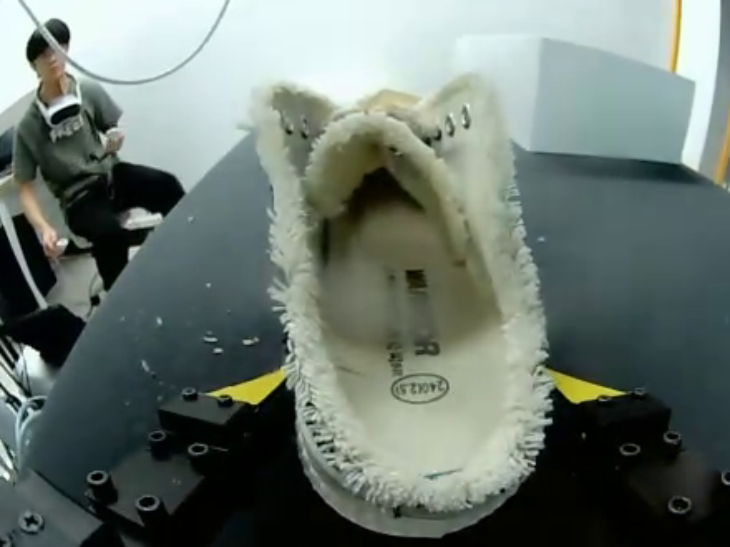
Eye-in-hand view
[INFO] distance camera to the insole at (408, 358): 11.0 cm
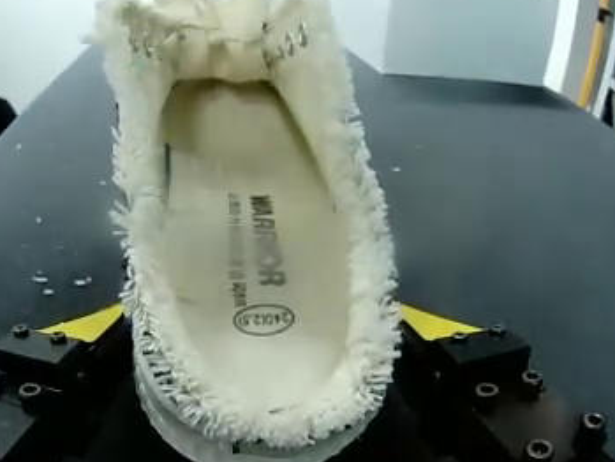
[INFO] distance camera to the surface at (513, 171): 23.9 cm
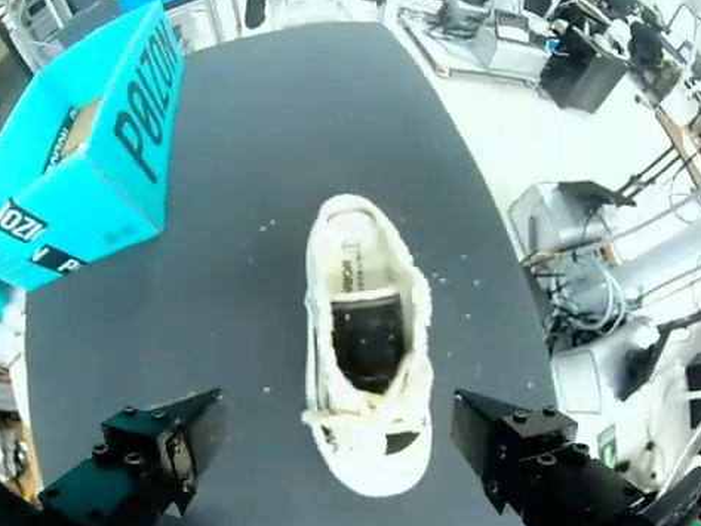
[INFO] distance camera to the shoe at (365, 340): 22.3 cm
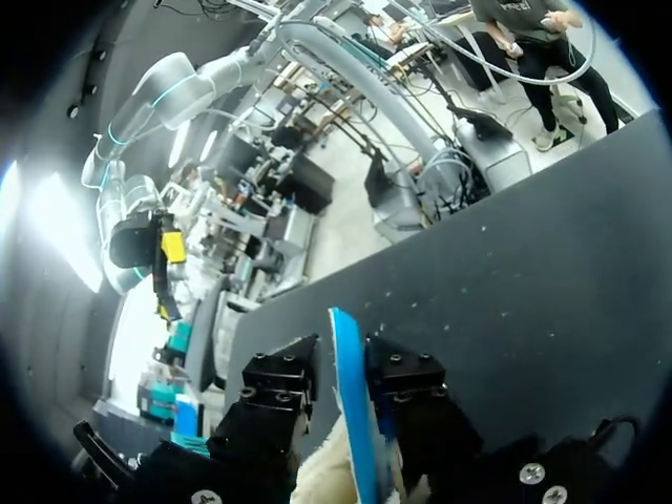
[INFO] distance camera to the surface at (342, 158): 259.5 cm
